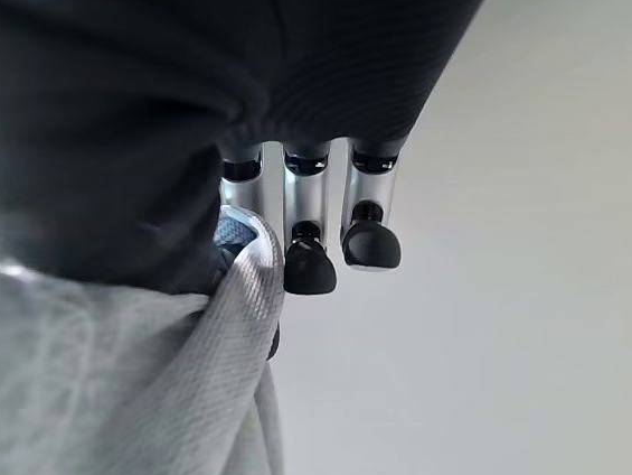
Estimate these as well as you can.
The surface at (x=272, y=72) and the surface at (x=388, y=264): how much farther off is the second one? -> approximately 7.4 centimeters
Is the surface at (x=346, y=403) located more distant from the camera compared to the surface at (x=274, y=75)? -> yes
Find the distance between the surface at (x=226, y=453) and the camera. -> approximately 6.7 centimeters
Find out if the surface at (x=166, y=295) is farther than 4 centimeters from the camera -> yes
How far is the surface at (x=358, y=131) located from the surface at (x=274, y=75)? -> approximately 2.8 centimeters
